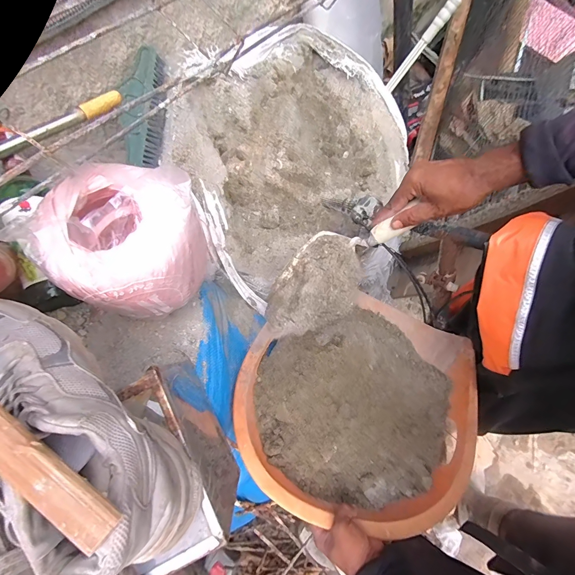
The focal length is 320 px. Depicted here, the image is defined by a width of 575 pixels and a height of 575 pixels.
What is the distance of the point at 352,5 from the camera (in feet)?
2.423

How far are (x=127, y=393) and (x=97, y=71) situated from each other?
55.8 centimetres

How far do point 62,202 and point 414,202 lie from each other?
0.423 meters

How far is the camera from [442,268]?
20.56 inches

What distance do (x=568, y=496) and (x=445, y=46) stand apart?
1771mm

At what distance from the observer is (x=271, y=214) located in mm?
669

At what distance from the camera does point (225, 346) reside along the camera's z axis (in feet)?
1.936

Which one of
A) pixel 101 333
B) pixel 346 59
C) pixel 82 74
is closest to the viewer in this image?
pixel 101 333

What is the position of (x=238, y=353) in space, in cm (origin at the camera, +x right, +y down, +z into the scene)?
(-9.4, 12.5, 60.3)

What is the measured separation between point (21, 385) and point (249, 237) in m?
0.453

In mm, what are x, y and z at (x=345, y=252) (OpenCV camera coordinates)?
(90, -55, 496)

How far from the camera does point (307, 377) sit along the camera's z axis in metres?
0.546

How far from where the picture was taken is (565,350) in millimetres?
379

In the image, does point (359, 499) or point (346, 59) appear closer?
point (359, 499)

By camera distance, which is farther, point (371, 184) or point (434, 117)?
point (434, 117)

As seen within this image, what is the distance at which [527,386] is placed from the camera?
504mm

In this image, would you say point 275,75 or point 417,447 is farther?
point 275,75

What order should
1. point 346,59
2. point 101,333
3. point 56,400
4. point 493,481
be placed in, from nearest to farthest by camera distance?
point 56,400, point 101,333, point 346,59, point 493,481

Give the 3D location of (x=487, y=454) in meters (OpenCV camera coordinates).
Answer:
(0.746, 0.625, 1.179)

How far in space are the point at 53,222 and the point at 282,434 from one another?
0.472 m

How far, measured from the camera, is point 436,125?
1.217 metres

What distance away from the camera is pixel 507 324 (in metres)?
0.439

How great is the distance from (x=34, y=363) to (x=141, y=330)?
0.767 ft
